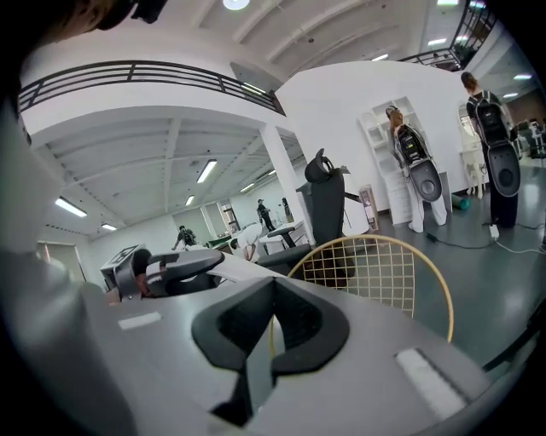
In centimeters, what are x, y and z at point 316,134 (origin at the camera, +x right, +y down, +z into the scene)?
(87.7, -174.8, 239.7)

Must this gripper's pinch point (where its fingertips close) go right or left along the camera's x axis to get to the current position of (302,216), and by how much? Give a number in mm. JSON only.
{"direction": "right", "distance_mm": 474}

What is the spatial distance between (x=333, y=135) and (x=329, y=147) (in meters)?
0.255

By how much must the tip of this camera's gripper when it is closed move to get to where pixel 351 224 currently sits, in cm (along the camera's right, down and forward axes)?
(82.8, 3.7, 117.6)

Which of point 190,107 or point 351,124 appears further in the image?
point 351,124

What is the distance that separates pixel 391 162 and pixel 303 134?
188.2cm

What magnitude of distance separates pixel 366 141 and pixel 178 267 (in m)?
2.827

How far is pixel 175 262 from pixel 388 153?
269.4 centimetres

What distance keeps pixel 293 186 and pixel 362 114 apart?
5.930 feet

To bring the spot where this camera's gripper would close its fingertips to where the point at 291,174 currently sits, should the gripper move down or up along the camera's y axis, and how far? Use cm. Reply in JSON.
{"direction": "up", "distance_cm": 77.3}

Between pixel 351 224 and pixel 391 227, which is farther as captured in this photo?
pixel 391 227

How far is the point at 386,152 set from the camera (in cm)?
160.3

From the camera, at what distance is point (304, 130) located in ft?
8.333

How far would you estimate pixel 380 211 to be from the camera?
2071mm

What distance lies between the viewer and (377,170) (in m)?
1.902

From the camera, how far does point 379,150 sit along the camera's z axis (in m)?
1.683

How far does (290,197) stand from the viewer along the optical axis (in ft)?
7.343

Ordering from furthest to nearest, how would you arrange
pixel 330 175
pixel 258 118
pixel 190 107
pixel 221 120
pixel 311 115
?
pixel 311 115 > pixel 258 118 > pixel 221 120 > pixel 190 107 > pixel 330 175

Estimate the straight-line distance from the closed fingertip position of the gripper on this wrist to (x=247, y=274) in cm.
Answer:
7.0

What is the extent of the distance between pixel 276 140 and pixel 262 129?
0.358 m

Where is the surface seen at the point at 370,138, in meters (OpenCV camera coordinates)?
(1.609, -1.321, 1.690)

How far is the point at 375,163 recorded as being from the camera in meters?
1.881

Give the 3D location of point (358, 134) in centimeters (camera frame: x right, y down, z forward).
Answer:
(152.2, -149.1, 188.6)

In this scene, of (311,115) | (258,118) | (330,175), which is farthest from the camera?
(311,115)

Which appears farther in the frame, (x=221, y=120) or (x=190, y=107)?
(x=221, y=120)

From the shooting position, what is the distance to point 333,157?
7.760 feet

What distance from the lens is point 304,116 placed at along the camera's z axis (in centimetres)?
239.2
